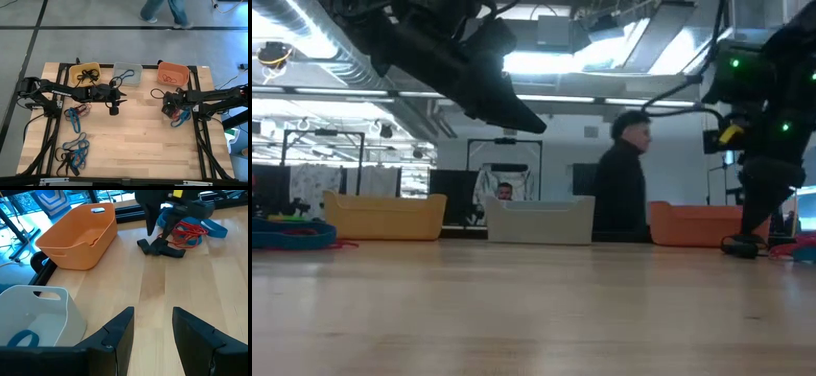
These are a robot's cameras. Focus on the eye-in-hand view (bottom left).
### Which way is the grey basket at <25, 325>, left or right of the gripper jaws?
The answer is left.

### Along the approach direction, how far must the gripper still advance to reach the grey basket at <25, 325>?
17.1 centimetres ahead.

